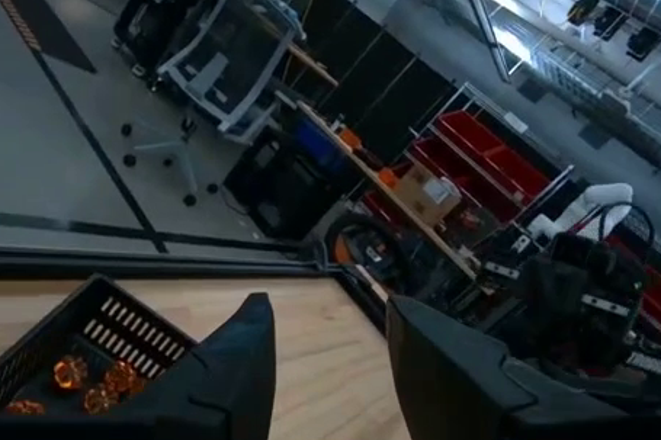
What's the planar correction from the current tool axis to the dark-piece basket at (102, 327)?
left: 16.8cm / down: 13.9cm
Estimate how far from the lens the dark-piece basket is.
37.6cm
